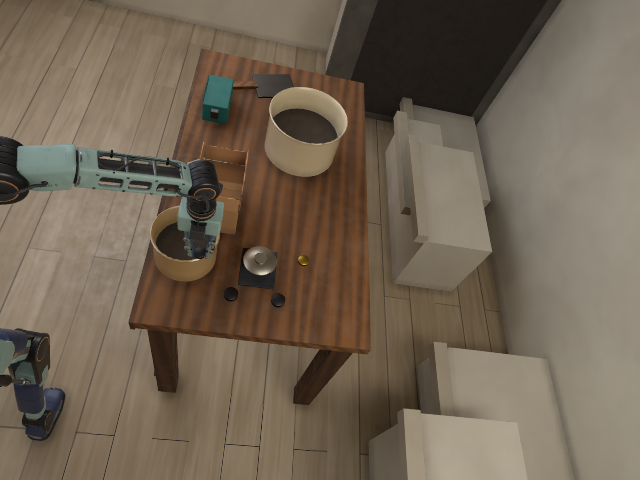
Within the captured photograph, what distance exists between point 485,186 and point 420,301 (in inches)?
32.40

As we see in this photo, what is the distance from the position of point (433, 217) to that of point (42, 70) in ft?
7.600

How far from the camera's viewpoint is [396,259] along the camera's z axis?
2507mm

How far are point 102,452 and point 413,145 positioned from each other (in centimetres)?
190.9

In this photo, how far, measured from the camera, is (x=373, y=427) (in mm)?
2094

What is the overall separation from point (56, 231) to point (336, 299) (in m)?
1.491

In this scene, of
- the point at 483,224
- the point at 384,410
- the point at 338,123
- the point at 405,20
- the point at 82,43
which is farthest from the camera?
the point at 82,43

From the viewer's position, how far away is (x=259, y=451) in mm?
1940

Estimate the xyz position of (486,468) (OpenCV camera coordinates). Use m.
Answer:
(0.547, 0.751, 1.587)

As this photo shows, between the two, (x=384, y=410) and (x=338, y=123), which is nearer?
(x=338, y=123)

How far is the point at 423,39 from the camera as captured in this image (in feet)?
8.713

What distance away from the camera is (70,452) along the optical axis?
70.51 inches

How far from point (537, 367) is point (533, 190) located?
88.1 centimetres

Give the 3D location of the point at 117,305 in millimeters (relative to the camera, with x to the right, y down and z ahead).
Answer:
(-889, 288, 2121)

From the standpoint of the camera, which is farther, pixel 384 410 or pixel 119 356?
pixel 384 410

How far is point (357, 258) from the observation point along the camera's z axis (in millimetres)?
1595

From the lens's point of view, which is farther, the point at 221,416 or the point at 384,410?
the point at 384,410

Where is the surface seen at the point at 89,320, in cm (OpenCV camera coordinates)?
(-98.3, 34.3, 206.0)

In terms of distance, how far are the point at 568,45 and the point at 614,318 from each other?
1.347 metres

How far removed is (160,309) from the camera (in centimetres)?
135.2

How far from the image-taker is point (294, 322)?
4.670 ft

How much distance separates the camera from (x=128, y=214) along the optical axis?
2372 millimetres

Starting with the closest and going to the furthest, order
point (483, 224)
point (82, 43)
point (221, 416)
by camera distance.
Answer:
point (221, 416)
point (483, 224)
point (82, 43)
